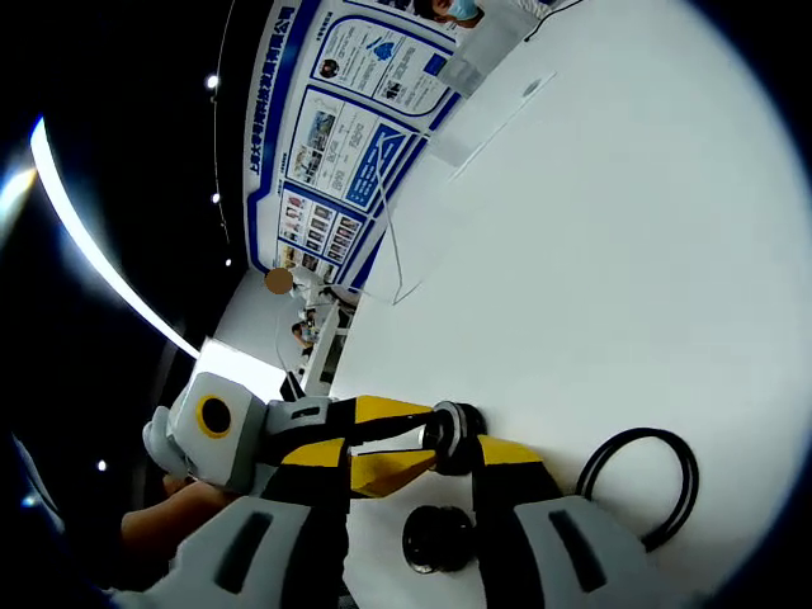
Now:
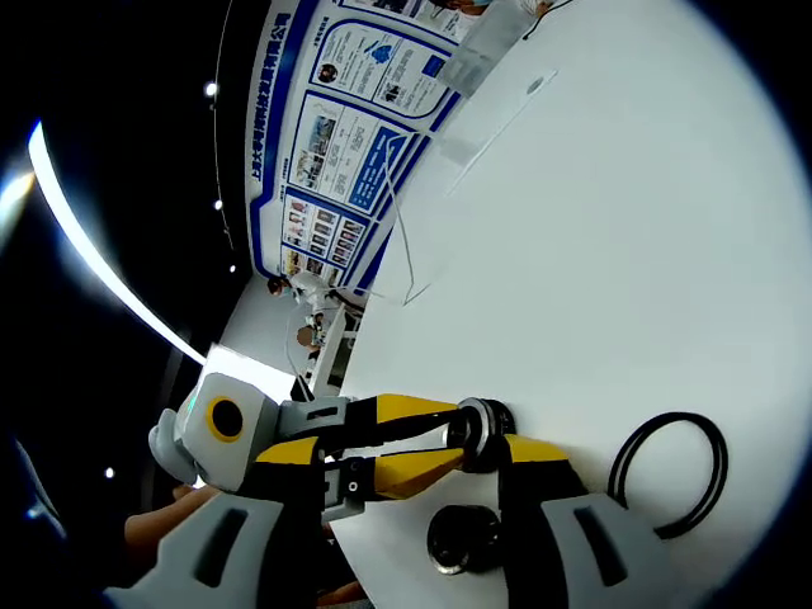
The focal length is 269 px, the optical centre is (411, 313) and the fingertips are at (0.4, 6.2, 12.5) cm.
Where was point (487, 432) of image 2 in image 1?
[459, 434]
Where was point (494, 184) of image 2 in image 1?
[484, 187]
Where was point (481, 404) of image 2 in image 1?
[454, 407]
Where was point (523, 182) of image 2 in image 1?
[512, 185]
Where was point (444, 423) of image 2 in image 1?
[421, 424]
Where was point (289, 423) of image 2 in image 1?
[275, 421]
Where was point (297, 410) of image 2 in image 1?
[283, 409]
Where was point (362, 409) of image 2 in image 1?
[342, 409]
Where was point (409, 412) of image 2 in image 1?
[386, 414]
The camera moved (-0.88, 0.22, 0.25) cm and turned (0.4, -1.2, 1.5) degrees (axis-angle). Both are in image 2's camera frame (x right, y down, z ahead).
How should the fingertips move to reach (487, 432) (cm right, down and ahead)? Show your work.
In image 1: (459, 434)
Lens distortion: too large to triangulate
Depth by eye ≈ 12.0 cm
Right of the camera ≈ 3.8 cm
Down from the camera ≈ 5.9 cm
Offset = (right, down, depth) - fingertips = (3.8, 5.9, 12.0) - (0.4, 6.2, 12.5) = (3.4, -0.3, -0.5) cm
If I closed now, would that point be between the fingertips? maybe
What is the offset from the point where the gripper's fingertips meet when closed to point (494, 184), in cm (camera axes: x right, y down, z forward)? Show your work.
In image 1: (484, 187)
Lens distortion: too large to triangulate
Depth by eye ≈ 27.0 cm
Right of the camera ≈ 9.4 cm
Down from the camera ≈ -14.7 cm
Offset = (right, down, depth) - fingertips = (9.4, -14.7, 27.0) - (0.4, 6.2, 12.5) = (9.0, -20.9, 14.5) cm
If I closed now, would that point be between the fingertips? no
